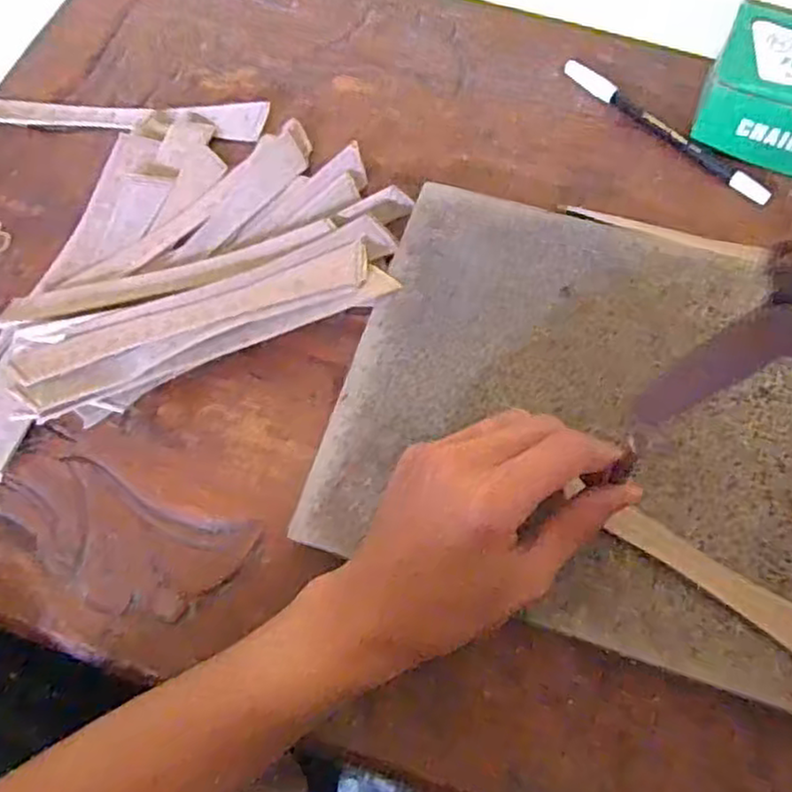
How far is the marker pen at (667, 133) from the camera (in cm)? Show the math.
Edge pixels: (564, 63), (769, 202)
True size across the view ≈ 15.0 cm
Size in the image = √((769 - 564)² + (202 - 63)²) = 248 px
Focal length ≈ 710 px
Depth = focal length · true size / size in the image = 710 · 15.0 / 248 = 42.9 cm
